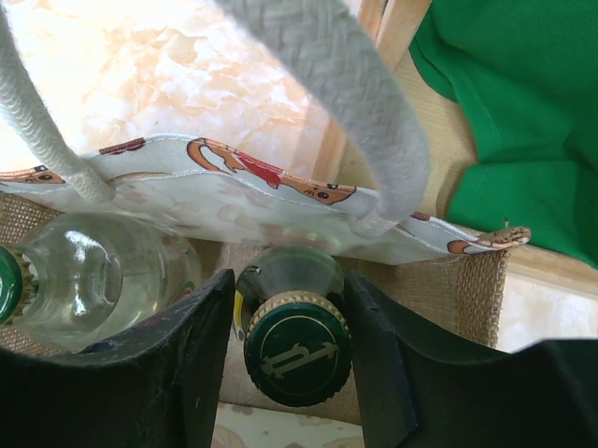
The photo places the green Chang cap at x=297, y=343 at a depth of 106 mm.
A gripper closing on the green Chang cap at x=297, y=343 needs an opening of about 31 mm.
